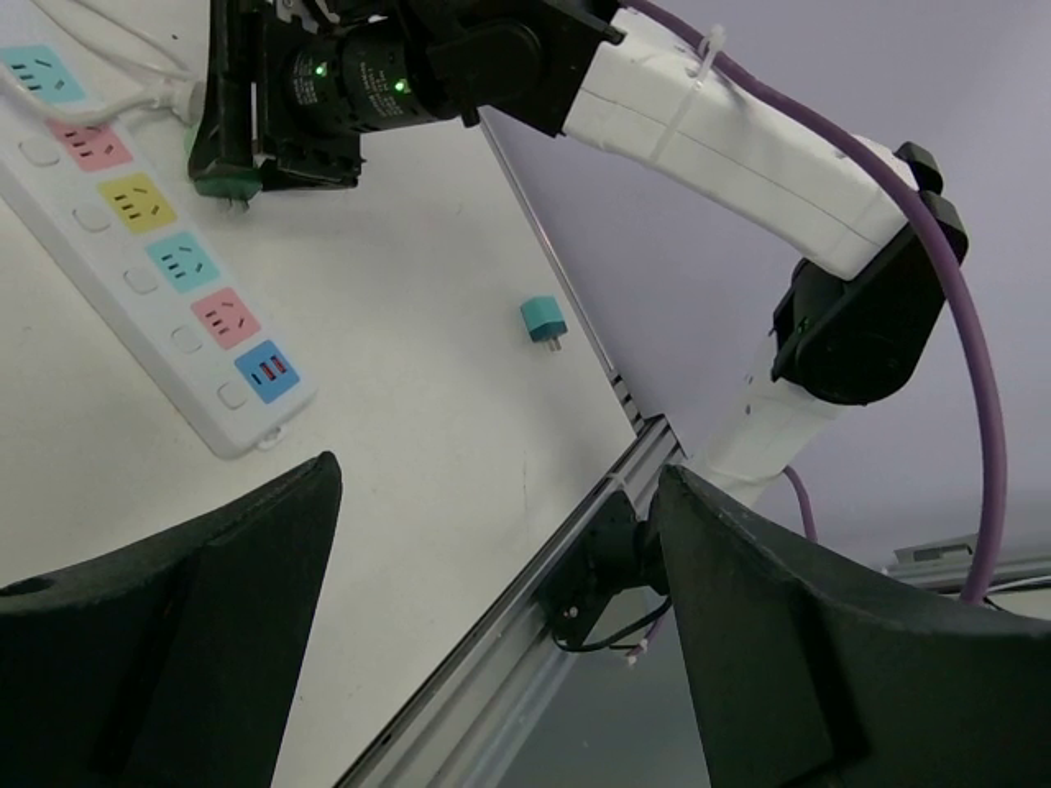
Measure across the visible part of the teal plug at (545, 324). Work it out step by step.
Real size ≈ 6.6 cm
Edge pixels: (535, 297), (556, 351)
Apparent size = √((556 − 535)² + (351 − 297)²) = 58 px
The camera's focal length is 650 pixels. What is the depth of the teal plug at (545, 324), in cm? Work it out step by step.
Distance from the camera = focal length × real size ÷ apparent size = 650 × 6.6 ÷ 58 = 74.0 cm
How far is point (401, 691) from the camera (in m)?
0.448
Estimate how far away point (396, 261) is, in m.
0.585
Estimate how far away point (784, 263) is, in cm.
74.0
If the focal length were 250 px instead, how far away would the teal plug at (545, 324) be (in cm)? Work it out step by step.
Distance from the camera = focal length × real size ÷ apparent size = 250 × 6.6 ÷ 58 = 28.4 cm
